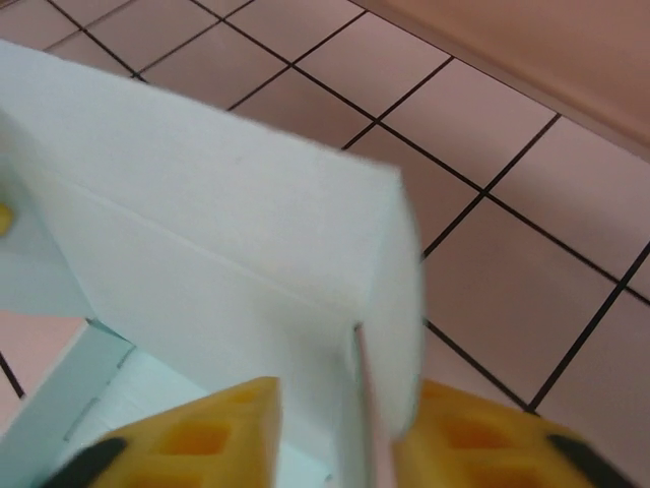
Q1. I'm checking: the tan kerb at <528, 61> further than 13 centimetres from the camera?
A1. Yes.

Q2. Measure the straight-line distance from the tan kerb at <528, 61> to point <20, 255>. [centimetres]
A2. 37.0 centimetres.

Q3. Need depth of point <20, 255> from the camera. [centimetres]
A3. 16.8 centimetres.

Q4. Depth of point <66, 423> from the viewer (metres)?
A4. 0.219 metres.

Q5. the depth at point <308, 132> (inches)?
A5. 12.4 inches.

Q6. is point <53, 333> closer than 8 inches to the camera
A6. No.

